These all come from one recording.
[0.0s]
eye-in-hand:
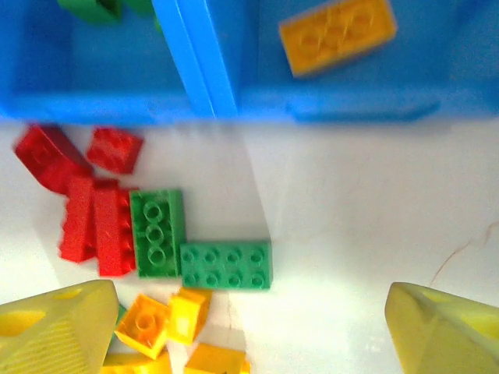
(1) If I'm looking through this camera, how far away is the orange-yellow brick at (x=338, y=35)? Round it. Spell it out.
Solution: seven inches
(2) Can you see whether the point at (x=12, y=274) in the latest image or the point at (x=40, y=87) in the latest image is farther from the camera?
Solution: the point at (x=12, y=274) in the latest image
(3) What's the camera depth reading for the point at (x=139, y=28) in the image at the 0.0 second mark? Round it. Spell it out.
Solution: nine inches
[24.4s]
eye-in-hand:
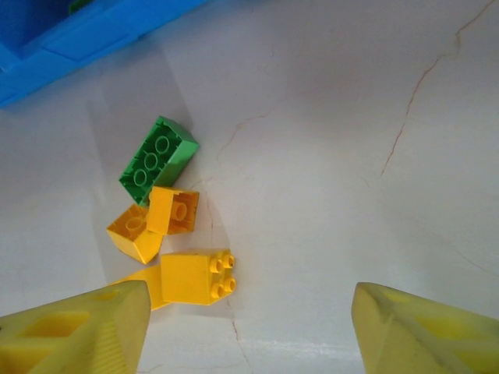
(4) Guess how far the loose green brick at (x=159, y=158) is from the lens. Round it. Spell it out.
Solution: nine inches
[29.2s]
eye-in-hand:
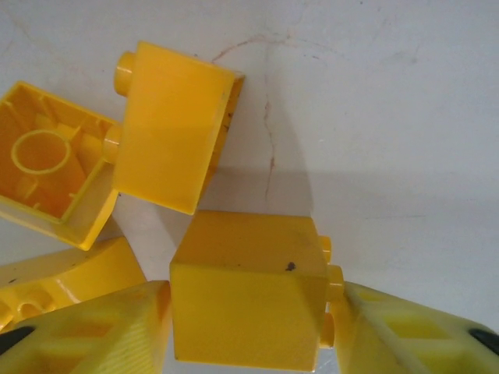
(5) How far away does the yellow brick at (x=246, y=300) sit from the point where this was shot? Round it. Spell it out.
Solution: three inches
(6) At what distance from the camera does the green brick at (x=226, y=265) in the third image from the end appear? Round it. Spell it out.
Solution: eight inches
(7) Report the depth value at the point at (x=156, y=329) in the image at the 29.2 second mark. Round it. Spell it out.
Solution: three inches
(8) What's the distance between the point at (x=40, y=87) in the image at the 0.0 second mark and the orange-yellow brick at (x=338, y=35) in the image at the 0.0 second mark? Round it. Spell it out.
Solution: eight inches
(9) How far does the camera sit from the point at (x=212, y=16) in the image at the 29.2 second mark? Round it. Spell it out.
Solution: three inches
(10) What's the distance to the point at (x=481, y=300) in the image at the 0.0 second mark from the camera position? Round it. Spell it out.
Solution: eight inches
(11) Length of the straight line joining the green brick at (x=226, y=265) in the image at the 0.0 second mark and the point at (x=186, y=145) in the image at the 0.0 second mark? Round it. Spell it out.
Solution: four inches
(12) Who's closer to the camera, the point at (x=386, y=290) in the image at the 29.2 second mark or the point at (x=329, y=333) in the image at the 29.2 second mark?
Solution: the point at (x=329, y=333) in the image at the 29.2 second mark
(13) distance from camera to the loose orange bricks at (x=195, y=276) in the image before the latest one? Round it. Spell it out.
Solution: eight inches
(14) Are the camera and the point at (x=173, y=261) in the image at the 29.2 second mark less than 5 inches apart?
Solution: yes
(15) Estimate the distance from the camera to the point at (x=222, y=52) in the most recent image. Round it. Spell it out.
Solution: three inches
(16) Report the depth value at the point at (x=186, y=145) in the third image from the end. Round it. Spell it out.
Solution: nine inches
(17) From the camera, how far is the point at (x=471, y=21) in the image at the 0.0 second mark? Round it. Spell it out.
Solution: seven inches
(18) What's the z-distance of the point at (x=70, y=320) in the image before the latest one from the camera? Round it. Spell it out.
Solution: three inches
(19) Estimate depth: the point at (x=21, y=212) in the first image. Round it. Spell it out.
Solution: ten inches
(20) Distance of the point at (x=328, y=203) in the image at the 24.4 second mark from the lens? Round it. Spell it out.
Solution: eight inches
